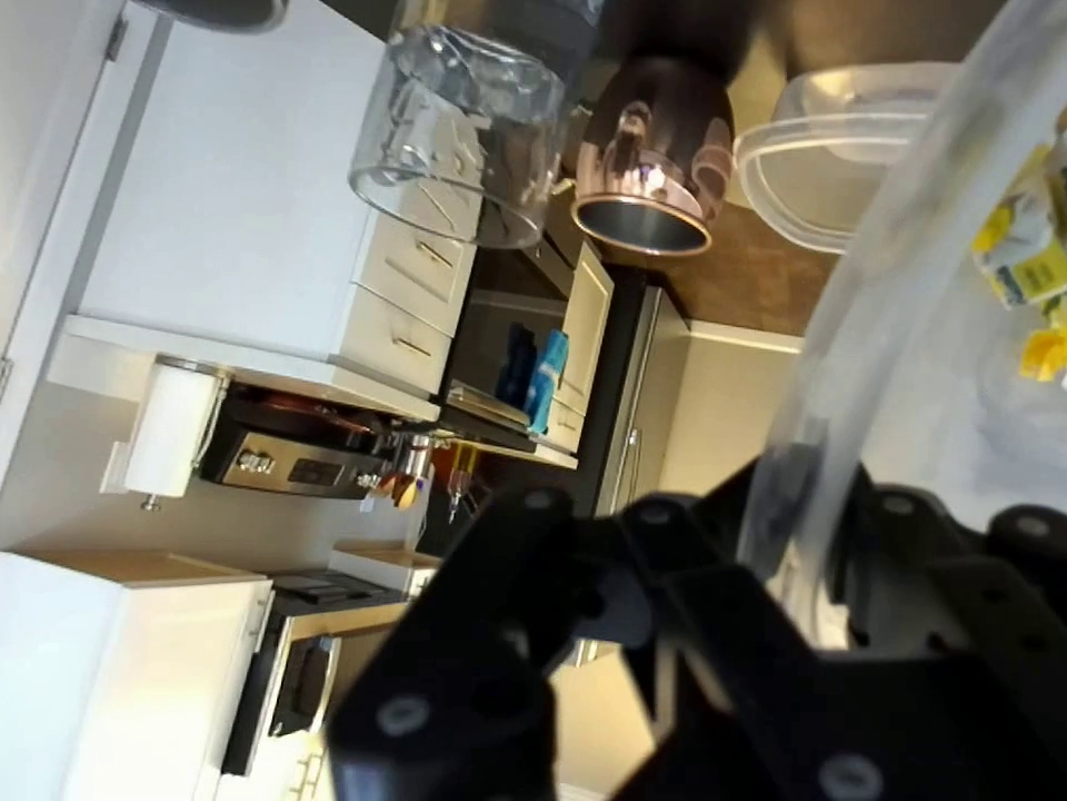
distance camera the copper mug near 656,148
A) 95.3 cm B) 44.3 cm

B) 44.3 cm

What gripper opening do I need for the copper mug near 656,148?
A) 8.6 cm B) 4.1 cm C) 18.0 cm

A) 8.6 cm

